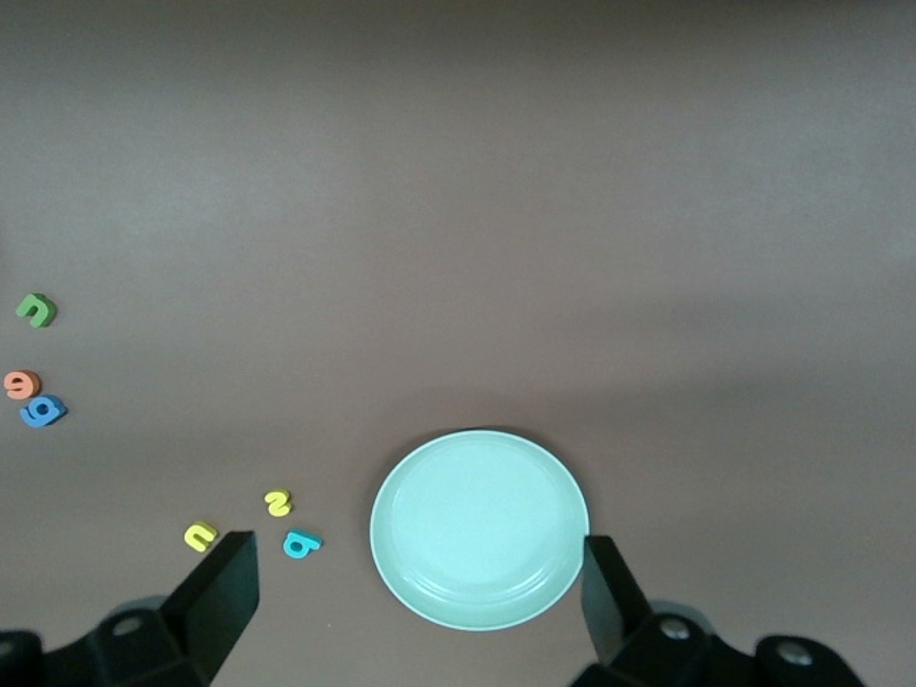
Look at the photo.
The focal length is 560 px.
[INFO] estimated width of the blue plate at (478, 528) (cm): 19.6
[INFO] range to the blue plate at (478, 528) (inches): 20.4
